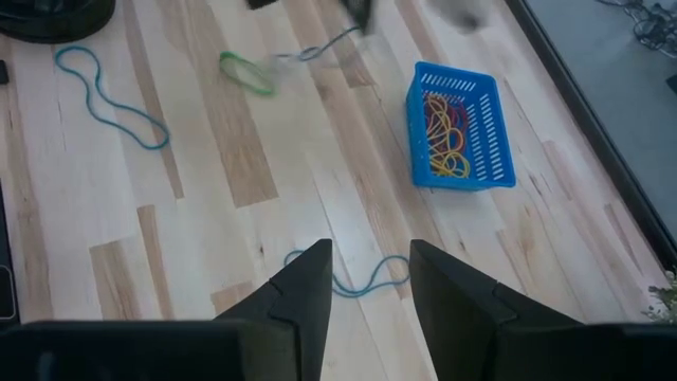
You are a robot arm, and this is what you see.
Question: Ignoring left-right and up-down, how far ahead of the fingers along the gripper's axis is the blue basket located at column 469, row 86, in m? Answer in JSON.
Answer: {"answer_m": 0.37}

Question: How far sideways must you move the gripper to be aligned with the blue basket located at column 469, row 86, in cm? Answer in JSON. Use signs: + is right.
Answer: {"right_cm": 16}

